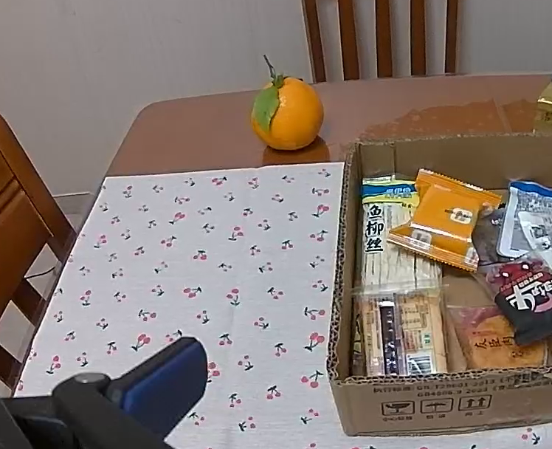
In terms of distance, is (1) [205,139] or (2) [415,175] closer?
(2) [415,175]

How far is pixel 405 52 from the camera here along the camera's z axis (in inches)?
49.88

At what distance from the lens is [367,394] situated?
312 millimetres

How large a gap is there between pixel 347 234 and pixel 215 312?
134 millimetres

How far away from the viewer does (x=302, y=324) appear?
1.444ft

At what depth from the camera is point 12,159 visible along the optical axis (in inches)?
21.91

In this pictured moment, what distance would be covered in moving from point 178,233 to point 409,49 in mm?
933

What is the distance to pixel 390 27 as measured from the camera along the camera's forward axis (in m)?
1.222

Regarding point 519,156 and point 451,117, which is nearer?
point 519,156

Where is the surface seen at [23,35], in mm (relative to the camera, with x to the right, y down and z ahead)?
(-758, -531, 1421)

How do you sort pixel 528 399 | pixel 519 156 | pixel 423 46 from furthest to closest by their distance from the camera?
1. pixel 423 46
2. pixel 519 156
3. pixel 528 399

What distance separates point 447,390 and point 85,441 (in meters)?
0.263

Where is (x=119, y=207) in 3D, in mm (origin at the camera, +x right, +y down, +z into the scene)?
(-175, -18, 596)

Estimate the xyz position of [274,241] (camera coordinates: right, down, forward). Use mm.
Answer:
(-1, 16, 514)

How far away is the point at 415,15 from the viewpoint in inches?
46.51

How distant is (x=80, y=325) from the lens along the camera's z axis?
48.1cm

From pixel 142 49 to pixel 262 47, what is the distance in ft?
1.094

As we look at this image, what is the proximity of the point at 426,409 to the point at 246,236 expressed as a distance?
25.9 centimetres

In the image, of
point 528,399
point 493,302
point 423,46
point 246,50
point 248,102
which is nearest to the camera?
point 528,399

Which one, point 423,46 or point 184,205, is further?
point 423,46

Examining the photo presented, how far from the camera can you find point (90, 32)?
1399 mm

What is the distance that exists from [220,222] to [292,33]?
0.937 meters

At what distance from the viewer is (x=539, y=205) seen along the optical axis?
44.9cm
